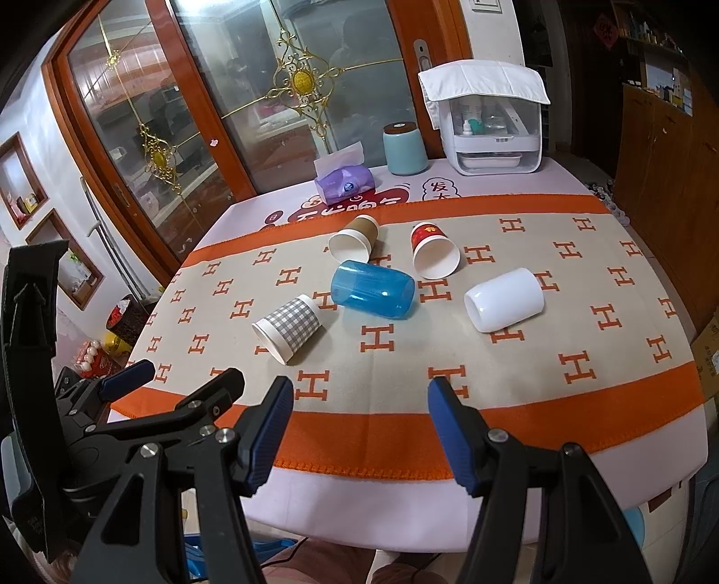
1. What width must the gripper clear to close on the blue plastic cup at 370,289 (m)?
approx. 0.065 m
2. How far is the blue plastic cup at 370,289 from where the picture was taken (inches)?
approx. 14.4 in
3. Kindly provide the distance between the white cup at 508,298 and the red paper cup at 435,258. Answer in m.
approx. 0.134 m
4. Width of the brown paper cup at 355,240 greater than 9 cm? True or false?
false
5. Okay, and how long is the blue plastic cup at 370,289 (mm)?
approx. 113 mm
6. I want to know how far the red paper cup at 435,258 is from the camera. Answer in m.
approx. 0.395 m
